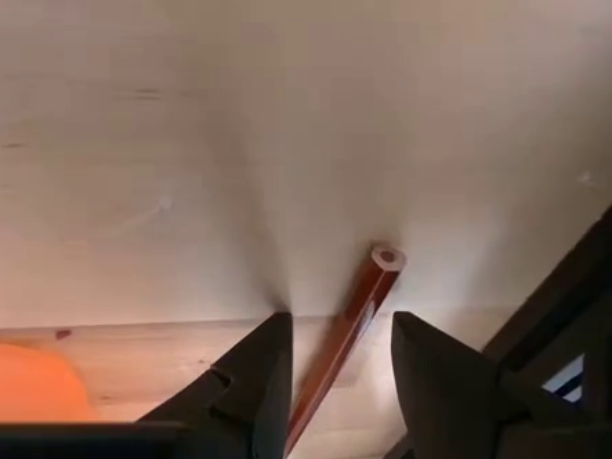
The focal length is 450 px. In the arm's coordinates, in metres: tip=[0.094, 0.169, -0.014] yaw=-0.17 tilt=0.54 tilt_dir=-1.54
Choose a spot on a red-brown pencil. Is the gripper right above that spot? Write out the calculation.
Red-brown pencil: at (352, 325)
Going straight down, the gripper lands at: (345, 313)
Gap right in the picture ≈ 0.002 m
Gap up in the picture ≈ -0.005 m
Picture right, in the arm's axes = (cos(yaw), sin(yaw)) = (cos(-0.17), sin(-0.17)) = (0.986, -0.169)
Picture up, in the arm's axes = (-sin(yaw), cos(yaw)) = (0.169, 0.986)
Move = gap right × picture right + gap up × picture up = 0.002 × (0.986, -0.169) + (-0.005) × (0.169, 0.986) = (0.001, -0.005) m
New position = tip + move = (0.094, 0.169) + (0.001, -0.005) = (0.095, 0.164) m
Length of the move = √(0.001² + (-0.005)²) = 0.005 m
Lined up (within 0.02 m)? 0.005 < 0.02, so yes
